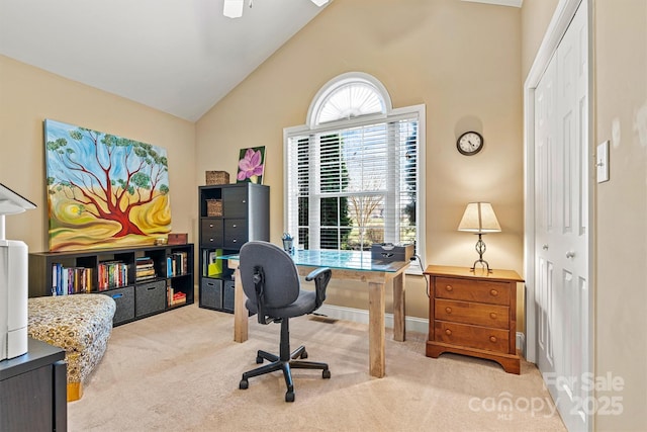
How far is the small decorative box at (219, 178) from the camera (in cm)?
395.7
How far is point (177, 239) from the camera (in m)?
3.920
